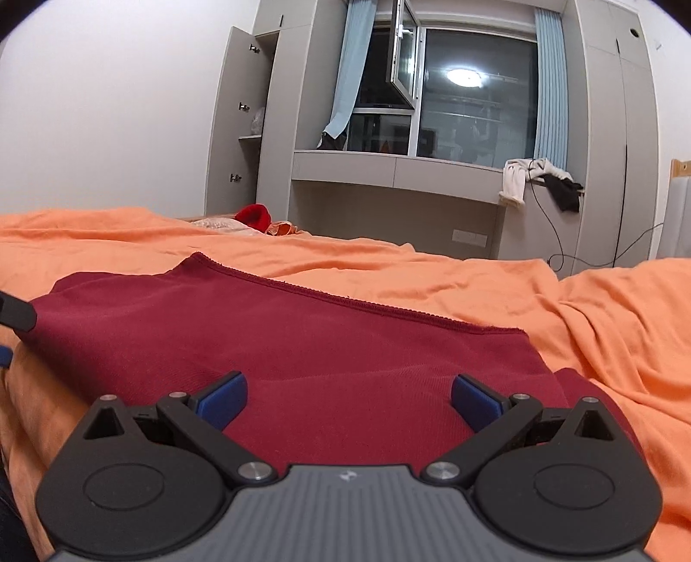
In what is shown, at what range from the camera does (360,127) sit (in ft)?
8.186

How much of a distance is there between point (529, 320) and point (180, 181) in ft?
7.011

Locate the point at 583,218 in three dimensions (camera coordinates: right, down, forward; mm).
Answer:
(1349, -480, 1447)

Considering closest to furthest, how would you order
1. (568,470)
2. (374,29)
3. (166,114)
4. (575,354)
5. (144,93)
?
(568,470)
(575,354)
(144,93)
(166,114)
(374,29)

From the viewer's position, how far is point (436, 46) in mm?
2093

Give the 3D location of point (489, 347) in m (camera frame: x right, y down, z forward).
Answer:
(0.122, 0.041, 0.261)

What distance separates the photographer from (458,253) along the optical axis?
2296 mm

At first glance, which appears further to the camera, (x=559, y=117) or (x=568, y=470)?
(x=559, y=117)

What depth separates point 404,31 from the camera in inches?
64.91

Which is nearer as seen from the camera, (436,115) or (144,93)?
(144,93)

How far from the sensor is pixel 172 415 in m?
0.073

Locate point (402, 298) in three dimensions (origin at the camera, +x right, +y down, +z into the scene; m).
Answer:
(0.074, -0.004, 0.453)

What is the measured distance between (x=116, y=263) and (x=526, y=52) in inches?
126.20

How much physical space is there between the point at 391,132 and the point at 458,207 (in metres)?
0.889

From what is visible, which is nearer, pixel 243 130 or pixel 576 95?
pixel 576 95

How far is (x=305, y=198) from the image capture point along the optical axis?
2.251 m

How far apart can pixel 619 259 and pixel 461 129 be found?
162.7 centimetres

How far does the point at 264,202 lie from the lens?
7.029 feet

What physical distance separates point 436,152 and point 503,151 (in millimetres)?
578

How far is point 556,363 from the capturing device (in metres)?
0.296

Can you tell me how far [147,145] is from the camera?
148.3 centimetres

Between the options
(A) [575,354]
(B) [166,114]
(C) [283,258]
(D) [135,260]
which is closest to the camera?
(A) [575,354]

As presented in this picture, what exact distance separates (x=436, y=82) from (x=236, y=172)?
6.071 ft
